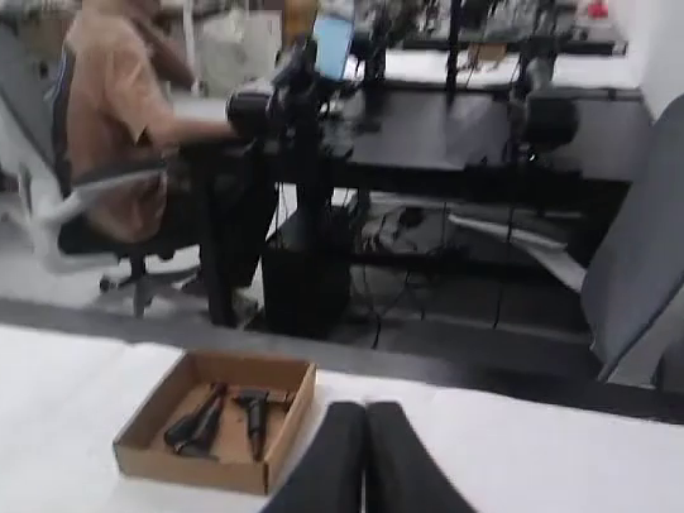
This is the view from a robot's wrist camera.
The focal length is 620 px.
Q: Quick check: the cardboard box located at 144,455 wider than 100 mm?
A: Yep
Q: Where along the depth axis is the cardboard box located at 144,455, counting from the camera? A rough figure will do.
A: 0.57 m
